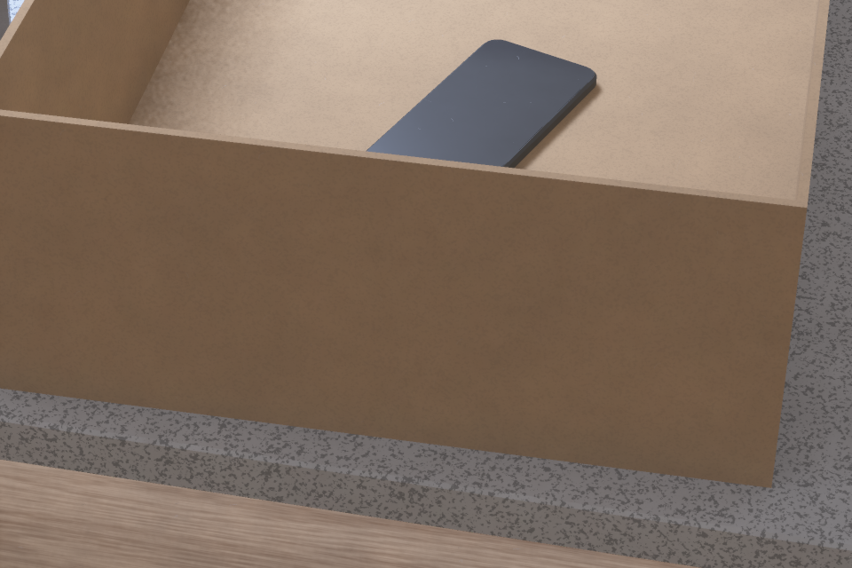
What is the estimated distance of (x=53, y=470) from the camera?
93.33 inches

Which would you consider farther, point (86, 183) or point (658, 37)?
point (658, 37)

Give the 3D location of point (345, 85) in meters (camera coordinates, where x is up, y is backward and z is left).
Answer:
(0.119, -1.533, 0.048)

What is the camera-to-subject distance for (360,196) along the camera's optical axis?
1193 mm

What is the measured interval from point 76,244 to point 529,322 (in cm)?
22.4

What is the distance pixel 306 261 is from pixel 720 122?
37.6cm

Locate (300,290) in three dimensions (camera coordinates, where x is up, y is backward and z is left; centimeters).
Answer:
(-0.3, -123.4, 6.1)

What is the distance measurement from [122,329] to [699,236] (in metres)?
0.297

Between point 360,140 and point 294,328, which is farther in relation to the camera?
point 360,140

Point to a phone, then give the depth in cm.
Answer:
(491, 107), 150.1 cm

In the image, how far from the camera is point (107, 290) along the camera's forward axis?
1256 mm

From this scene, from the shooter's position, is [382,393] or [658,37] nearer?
[382,393]

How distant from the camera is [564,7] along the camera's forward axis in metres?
1.608

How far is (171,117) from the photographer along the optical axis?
1.503m

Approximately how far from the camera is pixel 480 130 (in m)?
1.481

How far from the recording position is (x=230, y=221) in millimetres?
1216

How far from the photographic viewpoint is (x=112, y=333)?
1.272m

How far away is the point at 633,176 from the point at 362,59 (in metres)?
0.199
